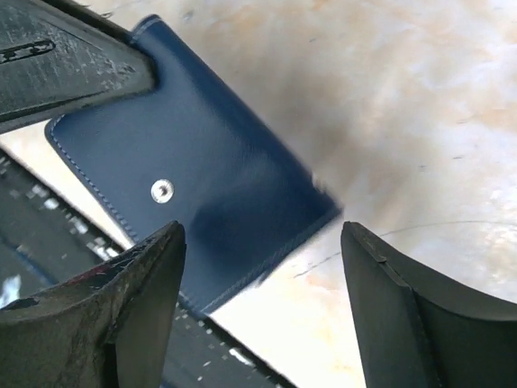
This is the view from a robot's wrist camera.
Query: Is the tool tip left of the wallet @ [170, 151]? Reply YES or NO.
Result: NO.
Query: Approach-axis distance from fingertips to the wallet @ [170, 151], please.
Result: 0.9 in.
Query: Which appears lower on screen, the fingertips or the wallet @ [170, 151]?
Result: The fingertips.
